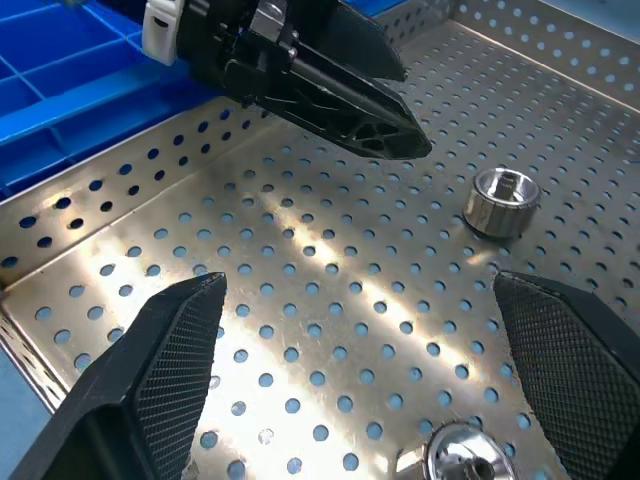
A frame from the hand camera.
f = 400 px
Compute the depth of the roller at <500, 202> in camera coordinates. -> approx. 20.9 centimeters
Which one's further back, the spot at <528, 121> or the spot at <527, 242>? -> the spot at <528, 121>
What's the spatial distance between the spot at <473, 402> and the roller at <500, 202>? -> approx. 10.3 centimeters
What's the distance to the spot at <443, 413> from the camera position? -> approx. 16.6 centimeters
